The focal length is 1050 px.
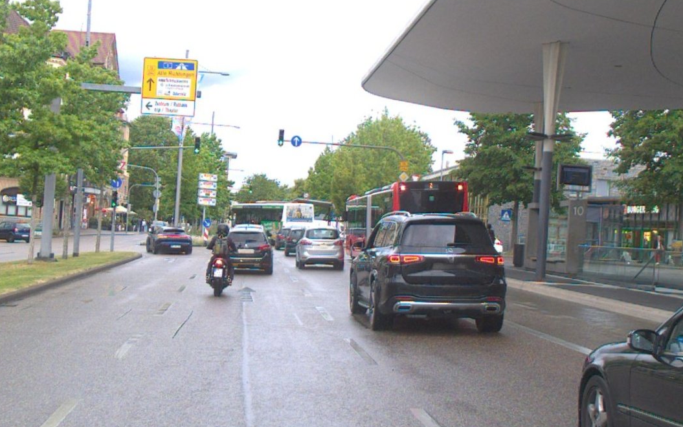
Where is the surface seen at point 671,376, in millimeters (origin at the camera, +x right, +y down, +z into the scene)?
(1873, 886, 6159)

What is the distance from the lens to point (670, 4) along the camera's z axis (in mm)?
27653

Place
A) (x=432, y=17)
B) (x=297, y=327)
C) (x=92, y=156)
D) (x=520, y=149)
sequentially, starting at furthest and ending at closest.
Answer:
(x=520, y=149) > (x=92, y=156) > (x=432, y=17) > (x=297, y=327)

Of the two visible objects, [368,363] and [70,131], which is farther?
[70,131]

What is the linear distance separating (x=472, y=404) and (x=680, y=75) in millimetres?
31379

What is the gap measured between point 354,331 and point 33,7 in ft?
64.0

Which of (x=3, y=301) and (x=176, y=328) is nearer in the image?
(x=176, y=328)

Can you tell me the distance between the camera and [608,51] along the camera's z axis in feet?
113

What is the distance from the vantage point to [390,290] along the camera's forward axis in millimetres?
15803

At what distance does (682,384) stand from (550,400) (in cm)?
392

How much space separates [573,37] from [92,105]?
17.8m

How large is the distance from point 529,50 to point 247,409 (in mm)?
27960

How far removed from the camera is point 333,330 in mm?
16156

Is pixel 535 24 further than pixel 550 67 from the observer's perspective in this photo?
No

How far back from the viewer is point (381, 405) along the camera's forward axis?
9.42 metres

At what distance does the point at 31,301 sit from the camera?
1993 centimetres

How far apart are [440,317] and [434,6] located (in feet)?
57.0

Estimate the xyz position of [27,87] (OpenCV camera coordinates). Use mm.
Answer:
(-8352, -3219, 27227)

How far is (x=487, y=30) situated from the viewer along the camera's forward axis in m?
32.9

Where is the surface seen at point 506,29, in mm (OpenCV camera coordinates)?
(4916, -5265, 32117)

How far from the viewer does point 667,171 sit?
2342 inches

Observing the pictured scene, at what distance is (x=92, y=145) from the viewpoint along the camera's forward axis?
37.9 meters

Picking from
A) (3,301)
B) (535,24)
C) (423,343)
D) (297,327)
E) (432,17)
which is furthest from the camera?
(432,17)
